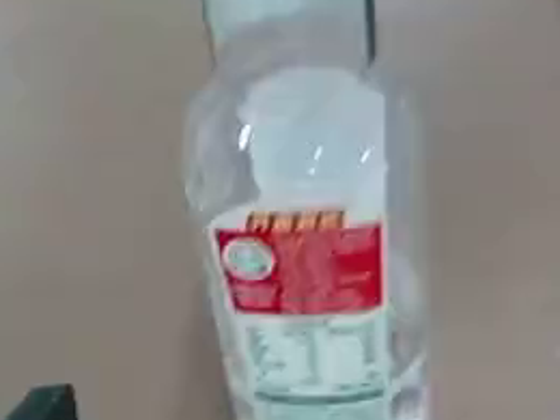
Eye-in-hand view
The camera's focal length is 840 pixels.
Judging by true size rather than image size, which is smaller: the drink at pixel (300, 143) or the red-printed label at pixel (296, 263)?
the red-printed label
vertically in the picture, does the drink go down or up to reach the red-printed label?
down
